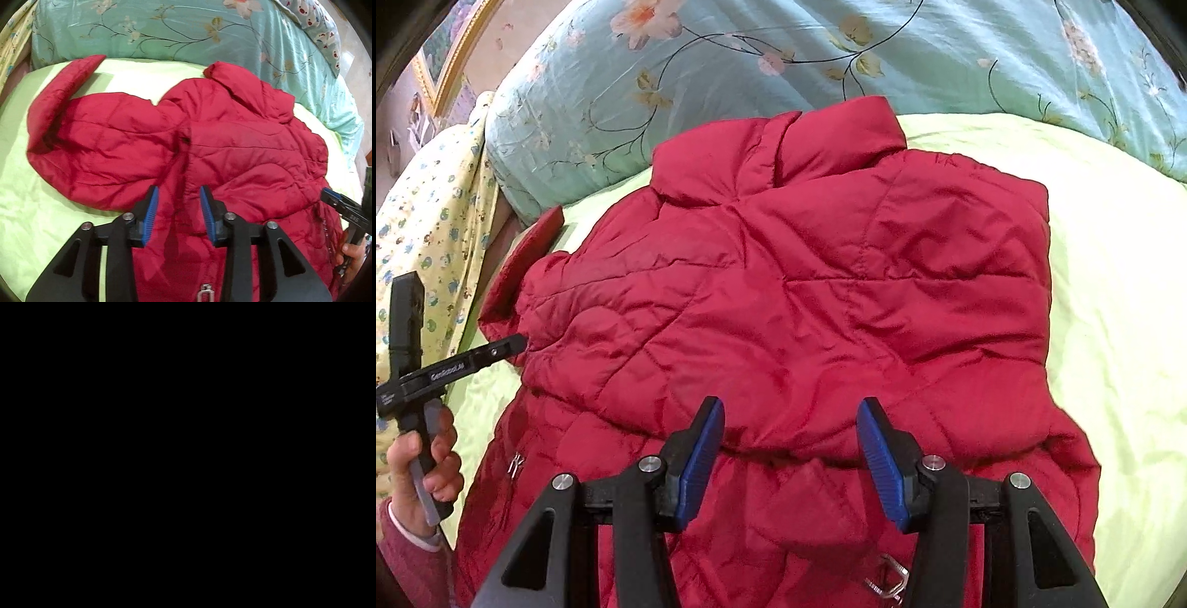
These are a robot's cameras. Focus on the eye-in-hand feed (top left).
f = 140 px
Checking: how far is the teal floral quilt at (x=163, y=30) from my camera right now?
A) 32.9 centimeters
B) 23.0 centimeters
B
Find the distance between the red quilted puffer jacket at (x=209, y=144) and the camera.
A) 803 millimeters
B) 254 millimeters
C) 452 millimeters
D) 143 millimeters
D
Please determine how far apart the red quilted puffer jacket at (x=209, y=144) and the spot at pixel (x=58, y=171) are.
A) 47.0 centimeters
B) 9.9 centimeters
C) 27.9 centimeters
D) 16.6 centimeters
D
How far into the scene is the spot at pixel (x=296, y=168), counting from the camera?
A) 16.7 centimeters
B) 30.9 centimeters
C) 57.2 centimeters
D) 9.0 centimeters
A
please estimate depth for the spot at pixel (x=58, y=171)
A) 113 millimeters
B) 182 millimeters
A
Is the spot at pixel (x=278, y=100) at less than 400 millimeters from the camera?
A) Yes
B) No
A
